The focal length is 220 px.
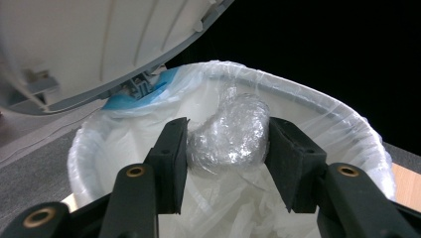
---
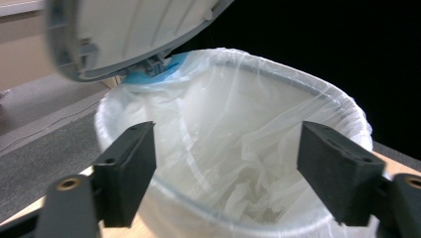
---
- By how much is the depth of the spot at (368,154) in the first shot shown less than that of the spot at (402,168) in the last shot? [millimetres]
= 283
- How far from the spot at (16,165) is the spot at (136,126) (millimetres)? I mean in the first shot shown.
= 1409
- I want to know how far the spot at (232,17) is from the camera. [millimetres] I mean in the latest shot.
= 1050
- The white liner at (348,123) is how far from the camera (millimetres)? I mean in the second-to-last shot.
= 173
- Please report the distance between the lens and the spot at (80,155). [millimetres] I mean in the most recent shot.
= 1194
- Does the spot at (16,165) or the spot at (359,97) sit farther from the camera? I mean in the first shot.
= spot at (16,165)
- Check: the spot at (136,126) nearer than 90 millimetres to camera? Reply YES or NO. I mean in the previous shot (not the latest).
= NO.
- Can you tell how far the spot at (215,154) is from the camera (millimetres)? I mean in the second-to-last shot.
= 92
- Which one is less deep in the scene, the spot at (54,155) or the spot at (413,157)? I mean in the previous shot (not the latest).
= spot at (413,157)
